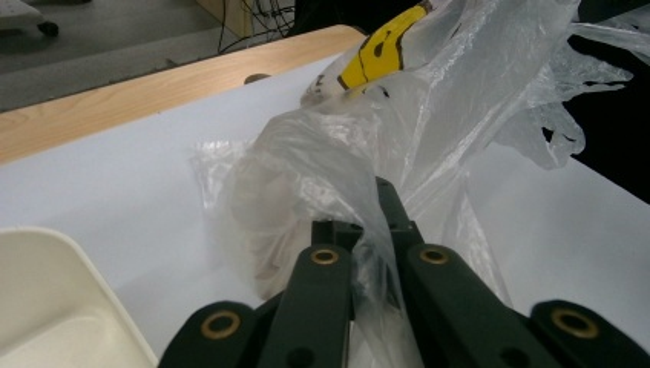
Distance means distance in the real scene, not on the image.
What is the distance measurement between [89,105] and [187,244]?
0.762 ft

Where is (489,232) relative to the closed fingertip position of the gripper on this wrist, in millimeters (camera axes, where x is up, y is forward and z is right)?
(-41, 222, 157)

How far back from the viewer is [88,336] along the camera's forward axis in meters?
0.216

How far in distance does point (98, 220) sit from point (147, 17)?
1689 millimetres

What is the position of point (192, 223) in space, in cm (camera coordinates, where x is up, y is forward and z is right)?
(-3.3, 28.3, -11.4)

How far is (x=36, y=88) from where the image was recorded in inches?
46.29

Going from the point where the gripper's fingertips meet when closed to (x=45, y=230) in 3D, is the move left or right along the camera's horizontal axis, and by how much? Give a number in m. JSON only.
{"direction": "left", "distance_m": 0.147}

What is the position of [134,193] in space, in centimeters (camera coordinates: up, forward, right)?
(-0.9, 29.1, -16.8)

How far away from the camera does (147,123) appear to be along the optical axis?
34.5cm

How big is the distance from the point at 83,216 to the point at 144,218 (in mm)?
46

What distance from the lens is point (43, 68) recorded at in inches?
48.93

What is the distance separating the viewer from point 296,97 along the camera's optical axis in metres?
0.416

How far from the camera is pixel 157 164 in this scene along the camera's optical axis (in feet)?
1.032

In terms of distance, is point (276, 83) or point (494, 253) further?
point (276, 83)

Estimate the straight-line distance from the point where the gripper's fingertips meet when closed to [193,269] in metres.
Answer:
0.193

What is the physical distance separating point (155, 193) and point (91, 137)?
0.097 metres

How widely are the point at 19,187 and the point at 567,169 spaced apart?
585mm

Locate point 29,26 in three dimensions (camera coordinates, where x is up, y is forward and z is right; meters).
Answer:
(0.652, 1.371, -1.224)

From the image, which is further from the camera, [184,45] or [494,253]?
[184,45]

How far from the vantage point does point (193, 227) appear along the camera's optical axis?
28.1 cm

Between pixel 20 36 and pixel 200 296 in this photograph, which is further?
pixel 20 36

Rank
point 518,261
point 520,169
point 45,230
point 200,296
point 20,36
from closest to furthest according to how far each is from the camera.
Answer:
point 45,230, point 200,296, point 518,261, point 520,169, point 20,36

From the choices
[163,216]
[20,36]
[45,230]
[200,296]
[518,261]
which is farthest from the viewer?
[20,36]

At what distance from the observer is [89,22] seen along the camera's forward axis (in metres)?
1.474

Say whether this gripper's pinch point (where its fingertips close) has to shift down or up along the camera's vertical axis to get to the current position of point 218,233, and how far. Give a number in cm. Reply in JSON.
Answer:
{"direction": "down", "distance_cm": 3.4}

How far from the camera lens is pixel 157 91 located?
40.9 centimetres

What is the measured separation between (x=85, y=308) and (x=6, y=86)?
140.1cm
